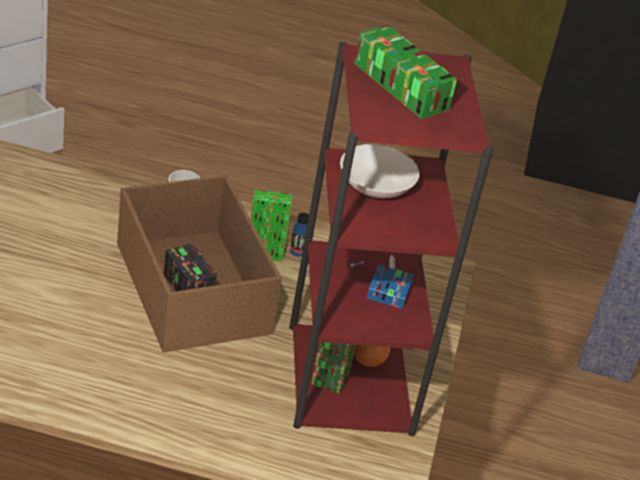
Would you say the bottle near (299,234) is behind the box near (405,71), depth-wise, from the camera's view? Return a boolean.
True

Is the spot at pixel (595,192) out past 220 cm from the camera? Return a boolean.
True

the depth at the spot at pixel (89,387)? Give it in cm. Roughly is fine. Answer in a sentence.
I'd estimate 294 cm.

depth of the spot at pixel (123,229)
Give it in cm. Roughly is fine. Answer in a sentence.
The camera is 323 cm from the spot at pixel (123,229).

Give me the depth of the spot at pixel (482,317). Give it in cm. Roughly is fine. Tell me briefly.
Close to 426 cm.

